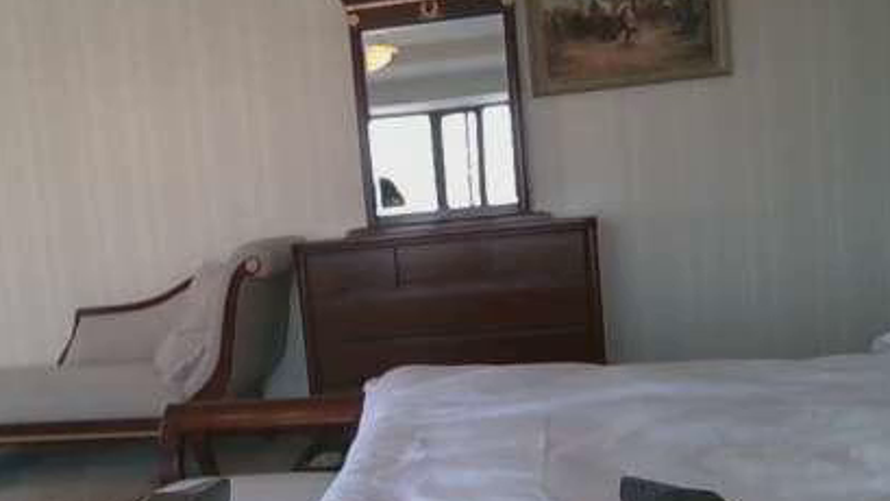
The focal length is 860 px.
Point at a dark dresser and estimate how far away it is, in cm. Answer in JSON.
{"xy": [495, 288], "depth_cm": 325.8}
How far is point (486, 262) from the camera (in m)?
3.25
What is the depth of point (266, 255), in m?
3.16
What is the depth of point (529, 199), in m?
3.64
